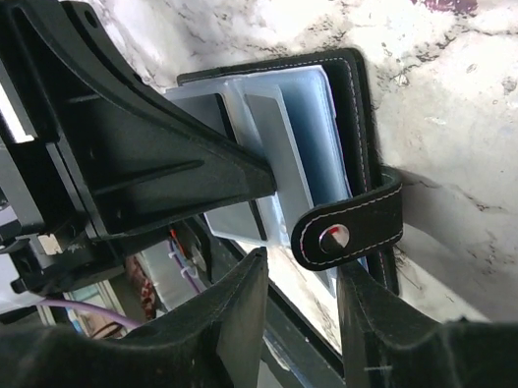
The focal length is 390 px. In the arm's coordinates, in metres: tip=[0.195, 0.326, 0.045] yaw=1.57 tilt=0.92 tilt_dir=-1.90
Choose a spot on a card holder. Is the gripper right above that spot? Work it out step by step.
Card holder: at (358, 227)
Spot straight below the gripper: (360, 223)
Gap right in the picture: about 0.024 m
Gap up in the picture: about 0.026 m
Picture right, in the arm's axes = (cos(yaw), sin(yaw)) = (cos(1.57), sin(1.57)) = (0.001, 1.000)
Picture up, in the arm's axes = (-sin(yaw), cos(yaw)) = (-1.000, 0.001)
Move = gap right * picture right + gap up * picture up = 0.024 * (0.001, 1.000) + 0.026 * (-1.000, 0.001) = (-0.026, 0.024) m
Goal = tip + move = (0.195, 0.326) + (-0.026, 0.024) = (0.169, 0.350) m
Distance to move = sqrt((-0.026)^2 + 0.024^2) = 0.035 m
Lined up (within 0.02 m)? 0.035 >= 0.02, so no
